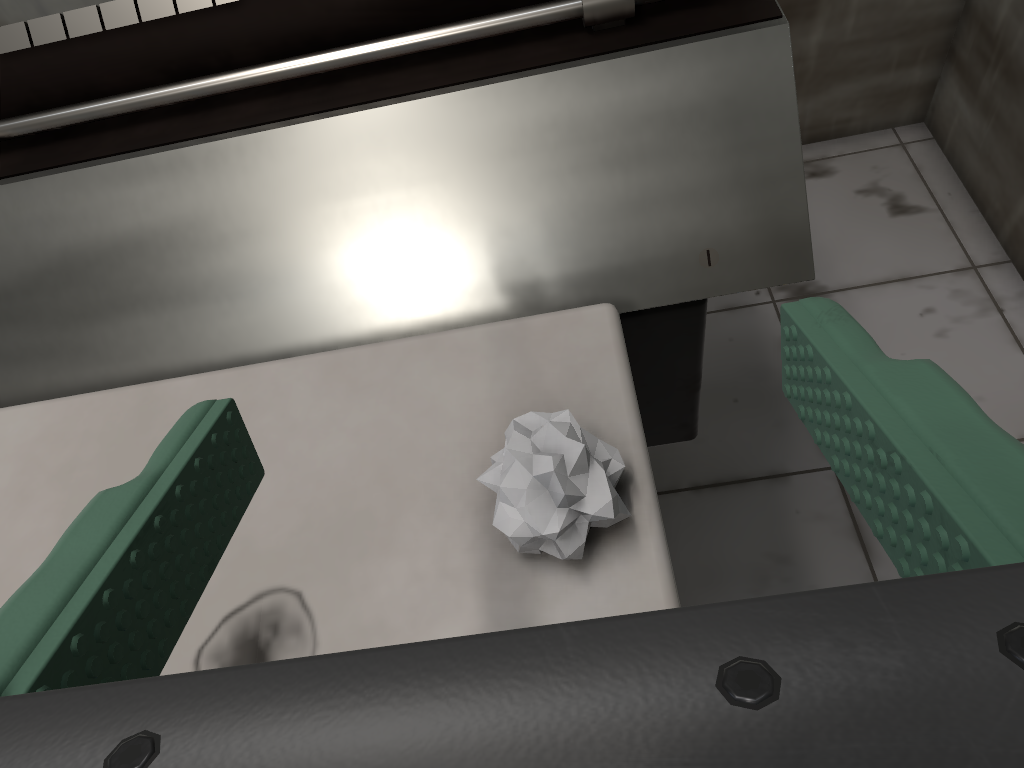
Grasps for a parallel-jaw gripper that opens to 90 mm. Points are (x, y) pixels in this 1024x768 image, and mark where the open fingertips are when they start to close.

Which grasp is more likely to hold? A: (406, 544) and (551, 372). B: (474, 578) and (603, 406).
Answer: B

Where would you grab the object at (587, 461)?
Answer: [[462, 521], [655, 465]]

